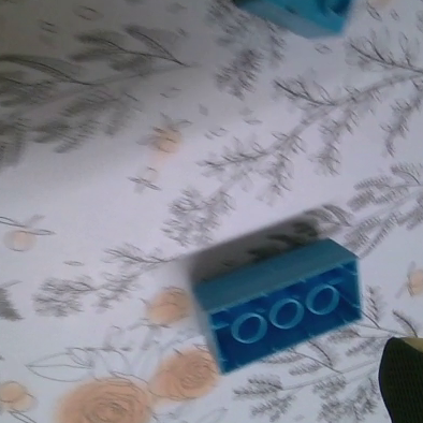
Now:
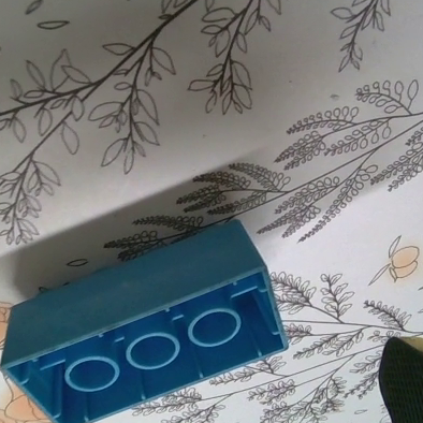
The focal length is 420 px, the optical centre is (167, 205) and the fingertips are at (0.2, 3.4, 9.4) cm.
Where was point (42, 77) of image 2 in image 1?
[241, 148]
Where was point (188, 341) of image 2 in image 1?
[306, 309]
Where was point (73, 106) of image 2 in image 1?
[252, 165]
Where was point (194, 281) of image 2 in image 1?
[317, 263]
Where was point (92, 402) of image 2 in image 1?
[244, 352]
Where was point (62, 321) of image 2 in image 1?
[236, 289]
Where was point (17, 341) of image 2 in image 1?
[214, 297]
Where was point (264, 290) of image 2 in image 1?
[356, 274]
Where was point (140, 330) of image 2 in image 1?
[282, 296]
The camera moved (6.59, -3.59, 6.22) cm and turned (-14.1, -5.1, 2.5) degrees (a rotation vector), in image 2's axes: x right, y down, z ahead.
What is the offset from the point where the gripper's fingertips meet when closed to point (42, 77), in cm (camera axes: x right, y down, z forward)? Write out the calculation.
Match in image 1: (241, 148)
Lens distortion: small
Without the rotation = (241, 148) rotated by (14.1, 5.1, -2.5) degrees = (282, 30)
Disparity in x = 282 - 42 = 240 px
Pixels from centre = 282 - 167 = 115 px
Depth = (focal length * move right - pixels from centre * move ahead) / disparity = (420 * 6.59 - 115 * 6.22) / 240 = (2767.8 - 715.3) / 240 = 2052.5 / 240 = 8.6 cm
Right of the camera = (x - centre x) * depth / focal length = (42 - 167) * 8.6 / 420 = -2.6 cm
Down from the camera = (y - centre y) * depth / focal length = (77 - 205) * 8.6 / 420 = -2.6 cm
Offset = (right, down, depth) - fingertips = (-2.6, -2.6, 8.6) - (0.2, 3.4, 9.4) = (-2.8, -6.0, -0.8) cm
Between the fingers? no
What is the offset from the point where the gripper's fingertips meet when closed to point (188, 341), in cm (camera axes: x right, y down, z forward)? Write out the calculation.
Match in image 1: (306, 309)
Lens distortion: small
Without the rotation = (306, 309) rotated by (14.1, 5.1, -2.5) degrees = (347, 198)
Disparity in x = 347 - 188 = 159 px
Pixels from centre = 347 - 167 = 180 px
Depth = (focal length * move right - pixels from centre * move ahead) / disparity = (420 * 6.59 - 180 * 6.22) / 159 = (2767.8 - 1119.6) / 159 = 1648.2 / 159 = 10.4 cm
Right of the camera = (x - centre x) * depth / focal length = (188 - 167) * 10.4 / 420 = 0.5 cm
Down from the camera = (y - centre y) * depth / focal length = (341 - 205) * 10.4 / 420 = 3.4 cm
Offset = (right, down, depth) - fingertips = (0.5, 3.4, 10.4) - (0.2, 3.4, 9.4) = (0.3, 0.0, 1.0) cm
Between the fingers? maybe
